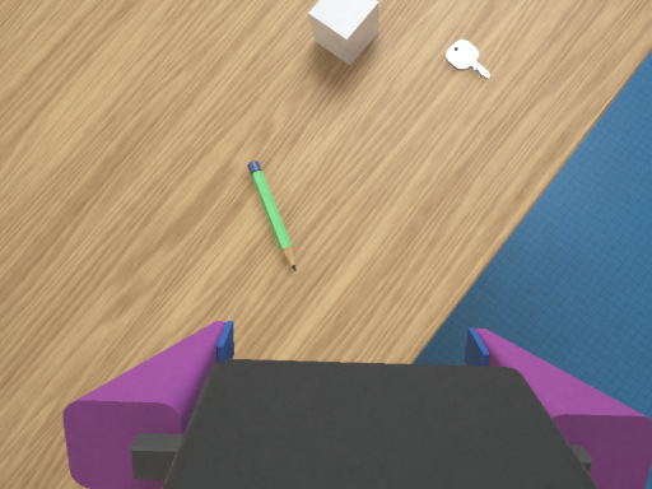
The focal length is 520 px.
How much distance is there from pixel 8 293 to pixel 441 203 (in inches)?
14.58

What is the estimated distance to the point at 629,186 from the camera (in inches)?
43.69

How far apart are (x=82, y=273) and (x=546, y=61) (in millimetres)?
425

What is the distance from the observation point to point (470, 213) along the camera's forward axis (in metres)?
0.412

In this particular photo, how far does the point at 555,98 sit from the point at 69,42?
433mm

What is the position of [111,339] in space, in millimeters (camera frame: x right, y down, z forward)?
(-175, 77, 425)

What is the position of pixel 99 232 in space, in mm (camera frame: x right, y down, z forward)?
(-192, -10, 444)

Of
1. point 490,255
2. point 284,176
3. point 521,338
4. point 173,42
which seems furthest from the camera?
point 521,338

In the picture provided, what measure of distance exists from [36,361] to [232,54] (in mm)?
308

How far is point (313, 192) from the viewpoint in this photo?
0.429m

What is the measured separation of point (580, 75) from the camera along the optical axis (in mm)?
423

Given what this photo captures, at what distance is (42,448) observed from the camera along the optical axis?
414mm

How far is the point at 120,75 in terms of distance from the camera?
1.541ft

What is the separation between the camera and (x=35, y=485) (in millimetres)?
410

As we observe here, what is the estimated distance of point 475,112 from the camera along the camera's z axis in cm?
42.7

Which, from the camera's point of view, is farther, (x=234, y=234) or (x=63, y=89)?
(x=63, y=89)

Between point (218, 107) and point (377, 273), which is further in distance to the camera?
point (218, 107)

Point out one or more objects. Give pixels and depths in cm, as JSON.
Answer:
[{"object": "key", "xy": [465, 57], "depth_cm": 43.3}, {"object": "pencil", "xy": [271, 210], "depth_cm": 42.1}, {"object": "cube", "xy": [344, 26], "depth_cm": 41.1}]
